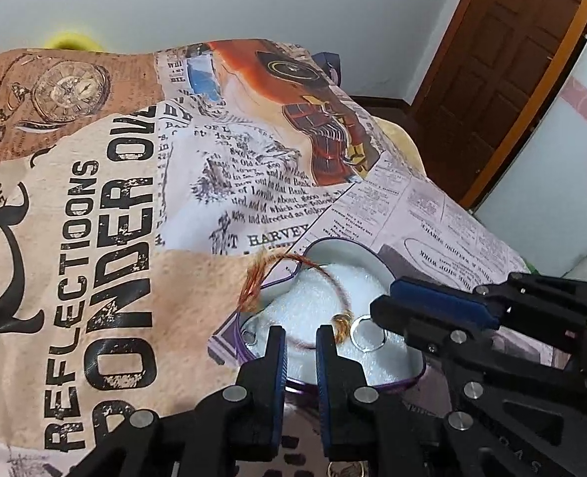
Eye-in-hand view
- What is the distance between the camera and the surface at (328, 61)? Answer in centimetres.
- approximately 121.6 cm
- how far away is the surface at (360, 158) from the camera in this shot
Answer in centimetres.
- approximately 34.9 cm
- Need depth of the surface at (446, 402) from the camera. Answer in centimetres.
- approximately 15.1 cm
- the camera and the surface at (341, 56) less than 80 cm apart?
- no
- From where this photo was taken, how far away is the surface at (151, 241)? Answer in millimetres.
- approximately 172 mm
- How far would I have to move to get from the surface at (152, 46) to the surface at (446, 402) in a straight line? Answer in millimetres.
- approximately 1377 mm
